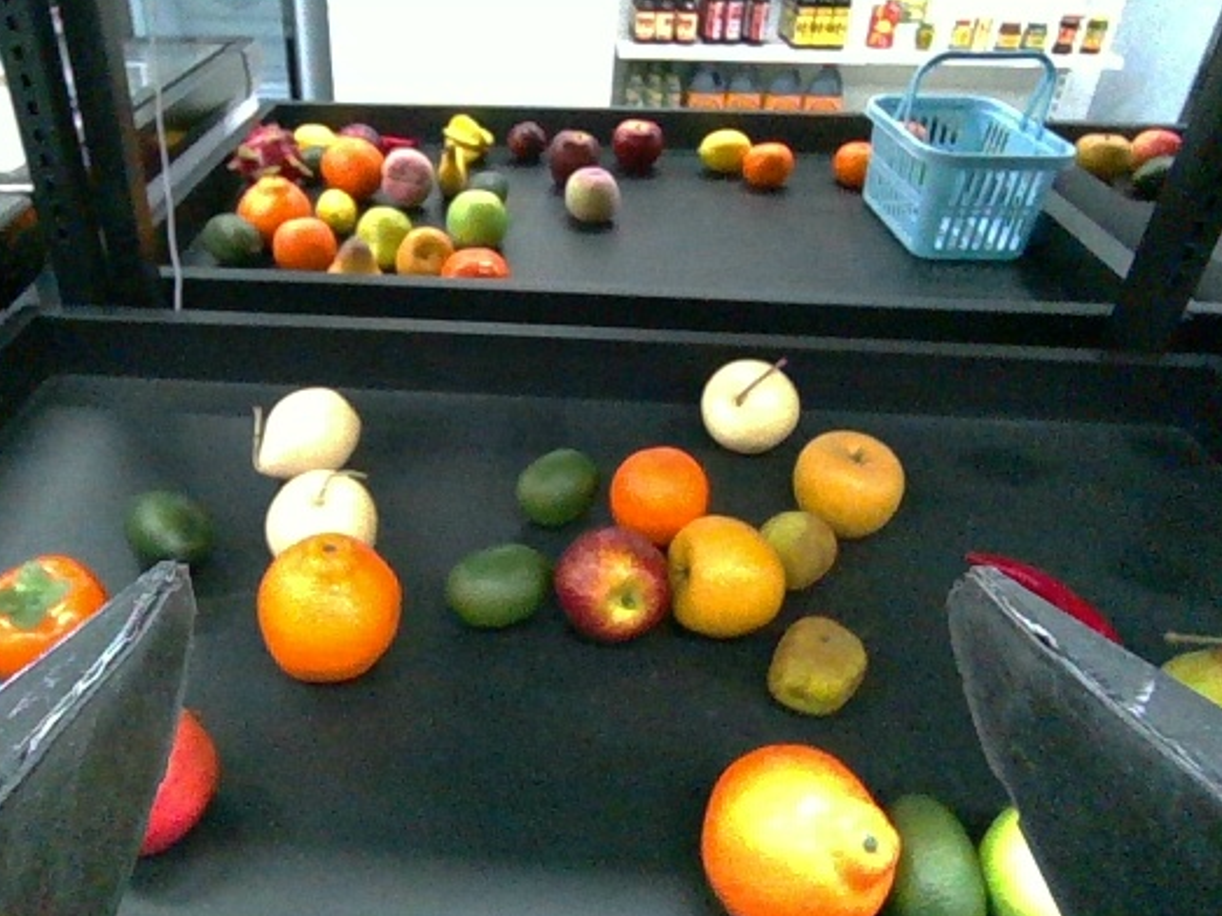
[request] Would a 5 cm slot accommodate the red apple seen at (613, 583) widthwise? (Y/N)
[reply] N
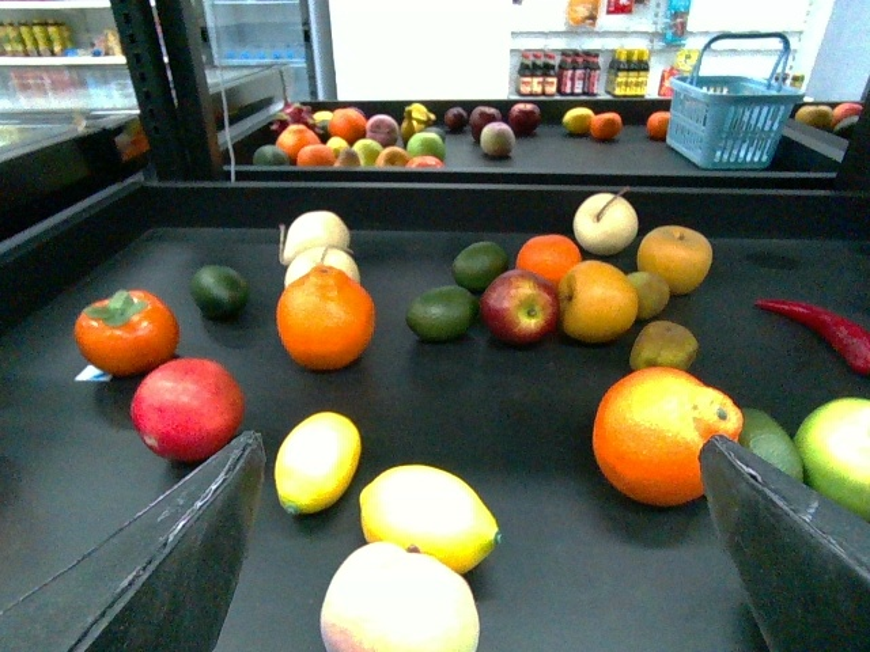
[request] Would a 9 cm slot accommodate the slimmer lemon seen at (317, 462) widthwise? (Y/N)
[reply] Y
